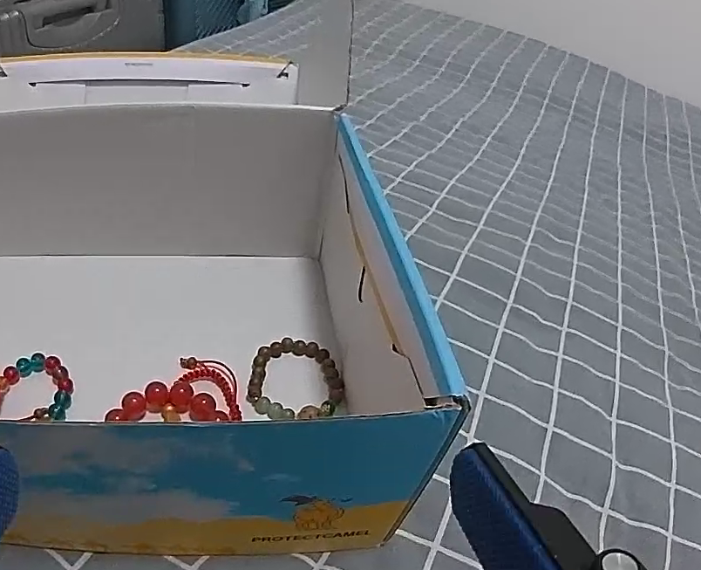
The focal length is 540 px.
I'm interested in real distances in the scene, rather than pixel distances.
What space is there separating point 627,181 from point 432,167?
1.083 feet

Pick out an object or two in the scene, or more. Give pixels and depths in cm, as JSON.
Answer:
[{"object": "open cardboard box", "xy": [138, 483], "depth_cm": 16.5}, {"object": "bed", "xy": [617, 344], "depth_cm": 39.5}]

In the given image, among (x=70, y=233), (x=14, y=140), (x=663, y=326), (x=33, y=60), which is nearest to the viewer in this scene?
(x=14, y=140)

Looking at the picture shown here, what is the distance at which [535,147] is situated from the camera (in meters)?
0.734

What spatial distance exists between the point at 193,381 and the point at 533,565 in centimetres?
25.2

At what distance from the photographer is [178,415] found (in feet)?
0.896

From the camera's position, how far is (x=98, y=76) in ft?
1.619

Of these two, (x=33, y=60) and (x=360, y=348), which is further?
(x=33, y=60)

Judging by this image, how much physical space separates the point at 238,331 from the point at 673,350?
0.364 meters

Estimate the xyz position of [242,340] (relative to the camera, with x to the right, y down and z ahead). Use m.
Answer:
(-0.067, 0.035, 0.329)

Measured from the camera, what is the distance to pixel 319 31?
0.440m

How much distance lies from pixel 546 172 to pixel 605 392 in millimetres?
393

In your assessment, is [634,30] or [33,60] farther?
[634,30]

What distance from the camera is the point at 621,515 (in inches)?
10.61

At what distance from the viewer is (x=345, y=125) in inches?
12.67

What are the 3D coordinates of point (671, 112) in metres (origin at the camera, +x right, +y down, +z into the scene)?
(0.697, -0.357, 0.949)

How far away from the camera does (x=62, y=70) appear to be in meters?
0.482

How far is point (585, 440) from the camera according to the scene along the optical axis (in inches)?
12.21
